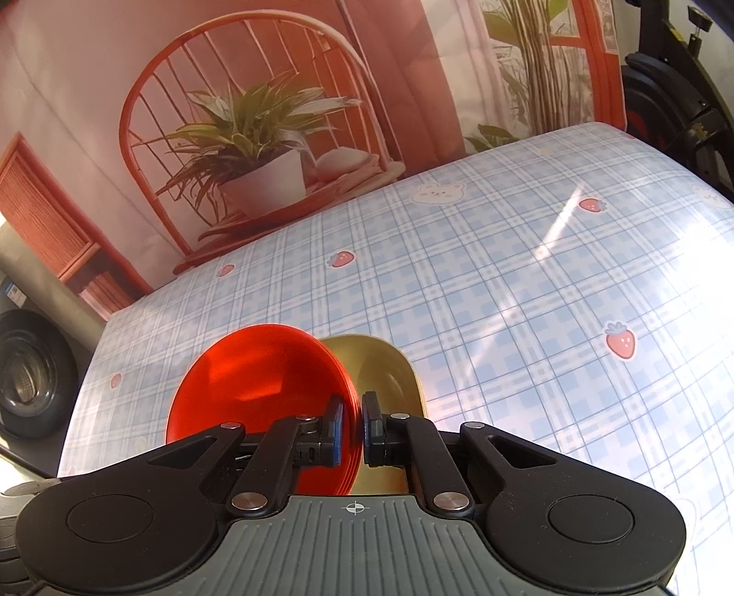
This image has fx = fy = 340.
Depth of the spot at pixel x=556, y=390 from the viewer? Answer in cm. 19.4 centimetres.
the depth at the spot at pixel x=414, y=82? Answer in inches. 16.7 inches.
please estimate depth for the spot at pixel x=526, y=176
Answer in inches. 13.2 inches.
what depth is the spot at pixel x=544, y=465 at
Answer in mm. 62 millimetres.
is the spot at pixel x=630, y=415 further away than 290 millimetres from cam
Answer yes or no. No.
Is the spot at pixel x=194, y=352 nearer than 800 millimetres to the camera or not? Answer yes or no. Yes.
